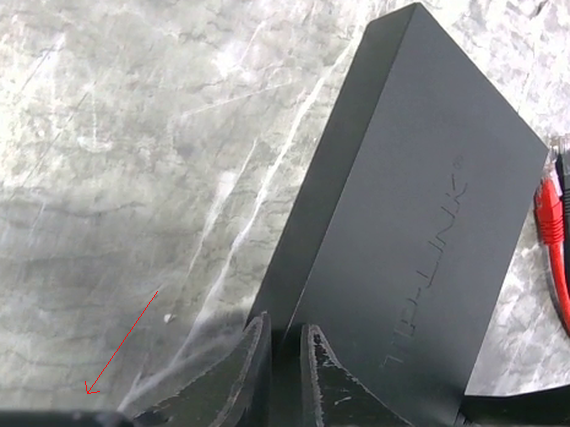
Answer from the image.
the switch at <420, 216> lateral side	Right.
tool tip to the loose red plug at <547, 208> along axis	11 centimetres.
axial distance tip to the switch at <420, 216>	5 centimetres.
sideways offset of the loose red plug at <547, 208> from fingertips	13 centimetres to the right.
